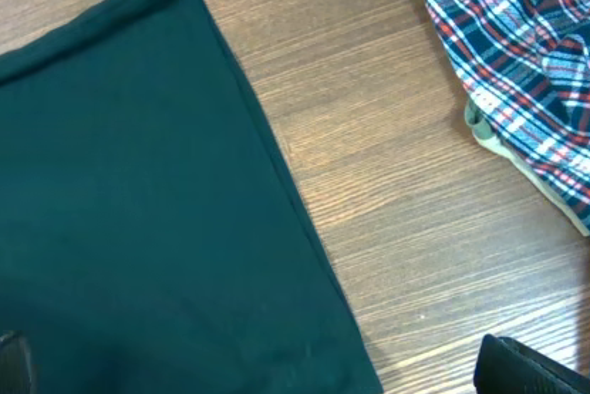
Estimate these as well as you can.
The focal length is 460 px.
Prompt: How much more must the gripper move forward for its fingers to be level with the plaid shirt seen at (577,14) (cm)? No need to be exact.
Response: 32 cm ahead.

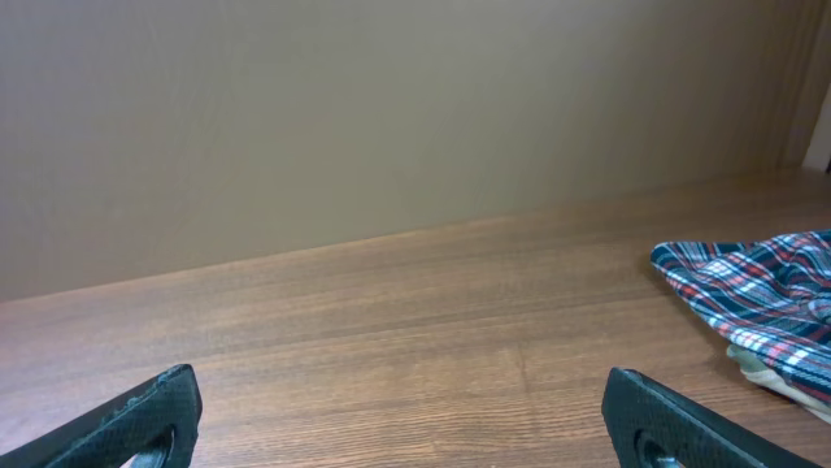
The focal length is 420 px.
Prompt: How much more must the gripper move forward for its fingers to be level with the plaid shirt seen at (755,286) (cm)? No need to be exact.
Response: 25 cm ahead.

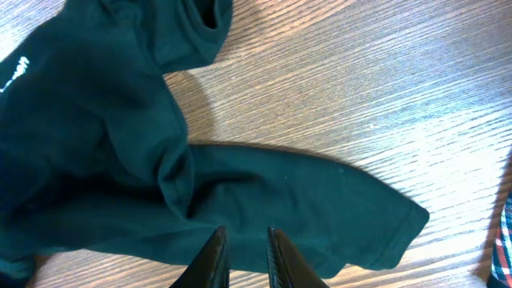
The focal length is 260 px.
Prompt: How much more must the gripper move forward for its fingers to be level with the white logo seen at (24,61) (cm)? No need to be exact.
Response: 14 cm ahead.

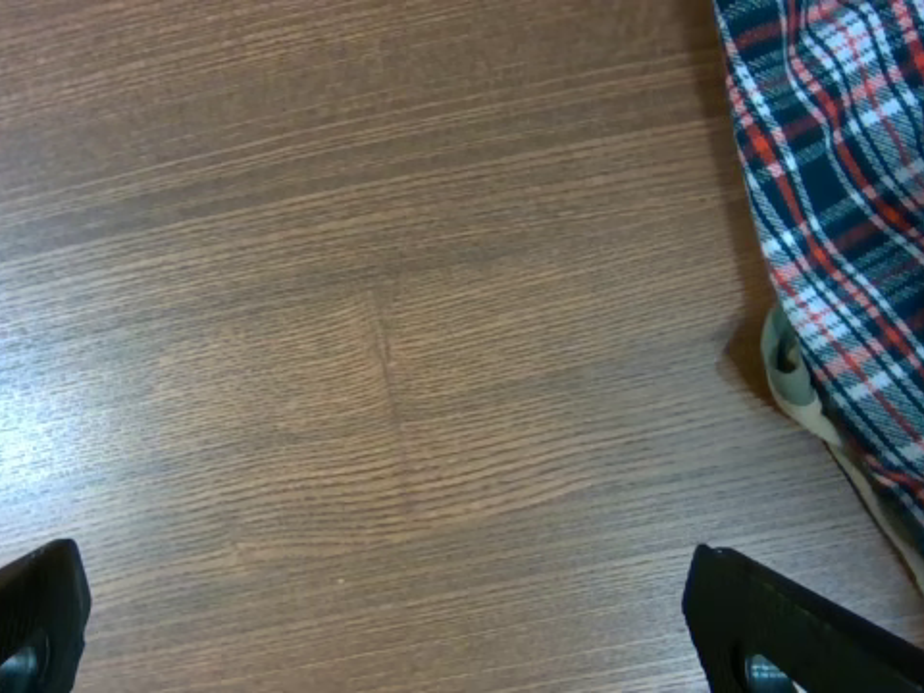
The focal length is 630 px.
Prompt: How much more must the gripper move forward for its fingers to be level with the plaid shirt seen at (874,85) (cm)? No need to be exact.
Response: 19 cm ahead.

